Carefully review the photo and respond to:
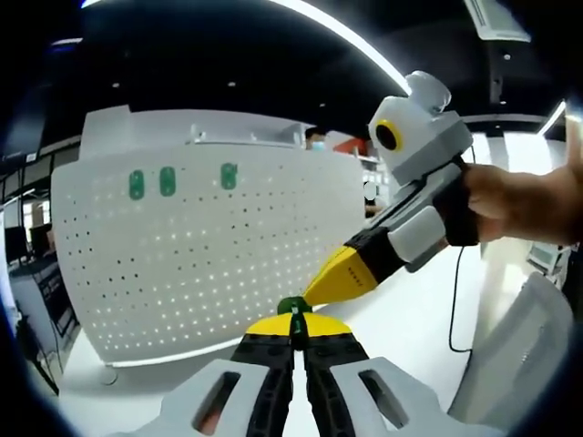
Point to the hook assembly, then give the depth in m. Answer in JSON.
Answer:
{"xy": [293, 306], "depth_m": 0.119}

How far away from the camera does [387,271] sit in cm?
9.9

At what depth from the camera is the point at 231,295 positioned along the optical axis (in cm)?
31.7

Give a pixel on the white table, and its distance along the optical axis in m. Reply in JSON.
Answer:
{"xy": [410, 319], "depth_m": 0.331}

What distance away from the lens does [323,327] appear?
8.6cm

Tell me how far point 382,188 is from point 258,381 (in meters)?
4.825

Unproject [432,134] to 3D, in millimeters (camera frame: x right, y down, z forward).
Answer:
(87, -56, 90)

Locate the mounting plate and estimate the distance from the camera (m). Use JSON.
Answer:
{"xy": [209, 254], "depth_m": 0.291}

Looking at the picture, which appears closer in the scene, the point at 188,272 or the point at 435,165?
the point at 435,165

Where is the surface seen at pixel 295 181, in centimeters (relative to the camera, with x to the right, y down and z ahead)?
(0.1, -8.2, 38.3)

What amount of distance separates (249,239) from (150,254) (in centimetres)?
17.3

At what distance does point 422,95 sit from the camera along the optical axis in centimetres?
9.4

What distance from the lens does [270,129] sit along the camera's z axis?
3.020 m

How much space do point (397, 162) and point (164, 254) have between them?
32.2 cm

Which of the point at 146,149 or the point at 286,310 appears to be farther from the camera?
the point at 146,149

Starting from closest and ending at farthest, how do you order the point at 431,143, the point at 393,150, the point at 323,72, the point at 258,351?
the point at 258,351 → the point at 431,143 → the point at 393,150 → the point at 323,72

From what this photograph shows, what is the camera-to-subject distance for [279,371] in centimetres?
5.6

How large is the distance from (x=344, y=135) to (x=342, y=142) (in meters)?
0.264

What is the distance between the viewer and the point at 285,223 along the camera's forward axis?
37.6 centimetres

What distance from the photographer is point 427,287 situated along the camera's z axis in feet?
1.436
